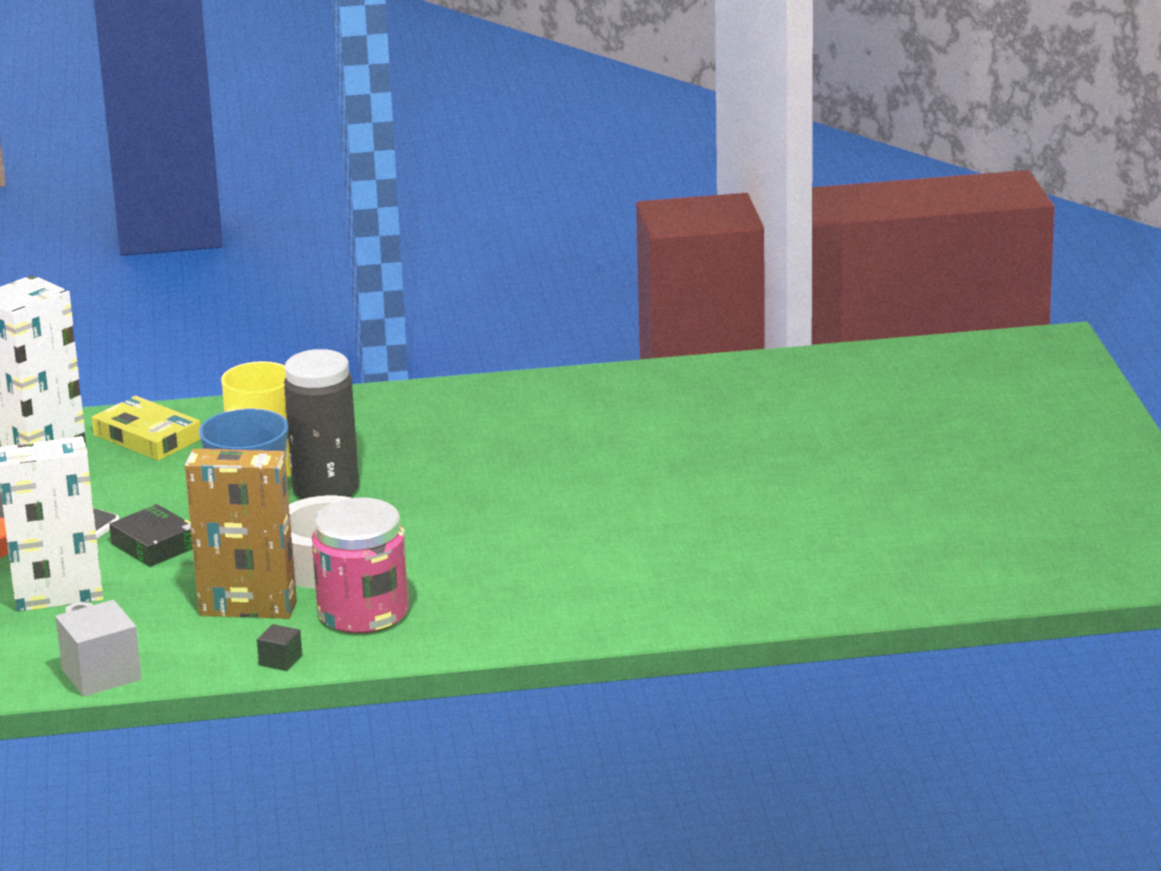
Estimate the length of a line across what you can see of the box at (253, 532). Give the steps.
True size: about 9.7 cm
Opposite edges: (191, 538), (290, 530)
Apparent size = sqrt((290 - 191)^2 + (538 - 530)^2) = 99 px
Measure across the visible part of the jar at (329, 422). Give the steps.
True size: about 6.7 cm
Opposite edges: (288, 426), (354, 421)
Apparent size = sqrt((354 - 288)^2 + (426 - 421)^2) = 66 px
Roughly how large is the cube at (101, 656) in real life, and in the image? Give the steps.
True size: about 8.0 cm
Opposite edges: (87, 606), (110, 688)
Apparent size = sqrt((110 - 87)^2 + (688 - 606)^2) = 85 px
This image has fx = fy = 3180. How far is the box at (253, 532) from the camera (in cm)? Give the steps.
Depth = focal length * true size / apparent size = 3180 * 9.7 / 99 = 311.6 cm
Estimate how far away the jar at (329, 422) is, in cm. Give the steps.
Depth = focal length * true size / apparent size = 3180 * 6.7 / 66 = 322.8 cm
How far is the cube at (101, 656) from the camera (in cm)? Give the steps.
Depth = focal length * true size / apparent size = 3180 * 8.0 / 85 = 299.3 cm
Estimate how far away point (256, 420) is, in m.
3.245
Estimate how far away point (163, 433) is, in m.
3.384
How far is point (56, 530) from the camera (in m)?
3.070
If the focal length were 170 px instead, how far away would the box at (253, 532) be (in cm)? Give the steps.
Depth = focal length * true size / apparent size = 170 * 9.7 / 99 = 16.7 cm
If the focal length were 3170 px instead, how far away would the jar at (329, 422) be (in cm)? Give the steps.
Depth = focal length * true size / apparent size = 3170 * 6.7 / 66 = 321.8 cm
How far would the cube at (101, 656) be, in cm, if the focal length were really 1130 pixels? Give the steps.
Depth = focal length * true size / apparent size = 1130 * 8.0 / 85 = 106.4 cm
